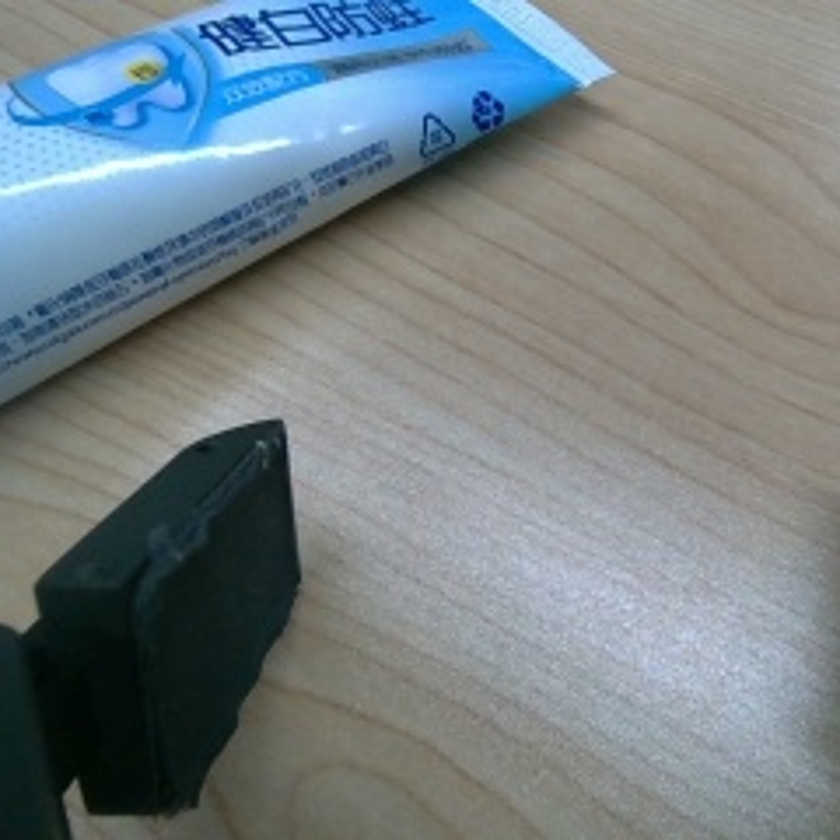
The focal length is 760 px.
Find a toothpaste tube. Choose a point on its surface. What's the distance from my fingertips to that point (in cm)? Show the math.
Where the fingertips would meet: pixel (587, 463), depth ≈ 11.2 cm
Toothpaste tube: pixel (26, 218), depth ≈ 9.9 cm
Forward = object depth - fingertip depth = 9.9 - 11.2 = -1.3 cm
Right of the fingertips ≈ -7.5 cm
Down from the fingertips ≈ -3.3 cm
Total distance = √(forward² + right² + down²) = √((-1.3)² + (-7.5)² + (-3.3)²) = 8.3 cm
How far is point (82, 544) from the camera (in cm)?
6.3
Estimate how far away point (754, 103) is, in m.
0.148
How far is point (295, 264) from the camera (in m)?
0.130
